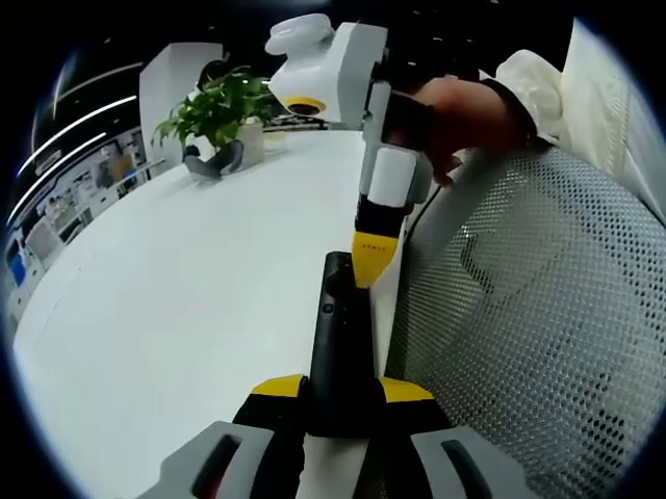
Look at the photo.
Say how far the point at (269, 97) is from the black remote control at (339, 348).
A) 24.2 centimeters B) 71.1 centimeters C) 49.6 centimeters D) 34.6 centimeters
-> B
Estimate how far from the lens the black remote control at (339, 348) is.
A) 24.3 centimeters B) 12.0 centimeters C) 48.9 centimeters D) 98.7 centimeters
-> B
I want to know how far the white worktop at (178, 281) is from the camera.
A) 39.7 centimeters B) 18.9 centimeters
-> B
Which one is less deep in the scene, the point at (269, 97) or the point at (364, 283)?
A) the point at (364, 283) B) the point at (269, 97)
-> A
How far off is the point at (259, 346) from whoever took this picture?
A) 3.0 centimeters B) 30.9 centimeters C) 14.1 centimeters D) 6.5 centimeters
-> C
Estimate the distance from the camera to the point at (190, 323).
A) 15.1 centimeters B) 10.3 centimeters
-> A
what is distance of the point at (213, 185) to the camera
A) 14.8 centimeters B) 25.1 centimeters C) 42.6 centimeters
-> C
